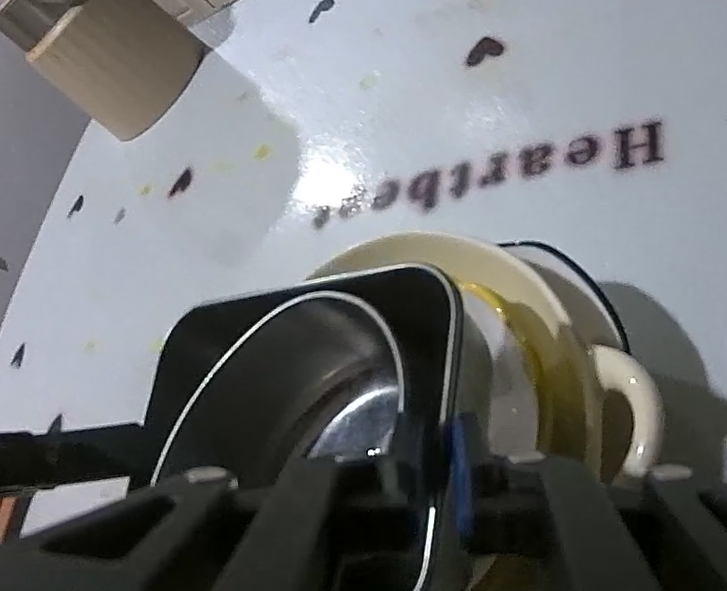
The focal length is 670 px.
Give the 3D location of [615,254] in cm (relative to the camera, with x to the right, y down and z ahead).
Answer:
(12.8, -2.1, 32.6)

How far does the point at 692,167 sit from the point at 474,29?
0.212 meters

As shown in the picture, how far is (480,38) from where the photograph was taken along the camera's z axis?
1.485 ft

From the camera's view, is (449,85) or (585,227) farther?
(449,85)

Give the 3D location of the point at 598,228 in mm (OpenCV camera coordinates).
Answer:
(123, -35, 337)

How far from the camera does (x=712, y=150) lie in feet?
1.029

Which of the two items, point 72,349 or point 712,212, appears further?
point 72,349

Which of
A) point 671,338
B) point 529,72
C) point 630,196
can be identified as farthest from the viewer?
point 529,72

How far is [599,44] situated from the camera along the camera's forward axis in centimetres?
38.7

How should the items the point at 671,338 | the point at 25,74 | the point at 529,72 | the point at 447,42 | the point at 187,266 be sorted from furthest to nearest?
the point at 25,74 > the point at 187,266 > the point at 447,42 > the point at 529,72 > the point at 671,338

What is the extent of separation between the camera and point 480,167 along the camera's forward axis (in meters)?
0.401

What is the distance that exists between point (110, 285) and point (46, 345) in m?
0.123

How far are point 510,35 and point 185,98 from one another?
38.9 cm

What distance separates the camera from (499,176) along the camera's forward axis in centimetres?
38.9

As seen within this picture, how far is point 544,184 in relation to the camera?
36.7 cm

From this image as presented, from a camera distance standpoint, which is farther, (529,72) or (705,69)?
(529,72)

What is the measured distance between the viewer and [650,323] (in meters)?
0.300

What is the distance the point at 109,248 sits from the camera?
656mm

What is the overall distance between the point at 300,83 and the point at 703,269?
38.5 cm

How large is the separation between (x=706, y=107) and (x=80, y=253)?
629mm

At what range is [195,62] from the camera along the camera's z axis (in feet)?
2.256

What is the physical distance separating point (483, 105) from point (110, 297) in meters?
0.394

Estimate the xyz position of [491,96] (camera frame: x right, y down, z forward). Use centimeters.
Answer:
(8.3, -13.1, 42.2)
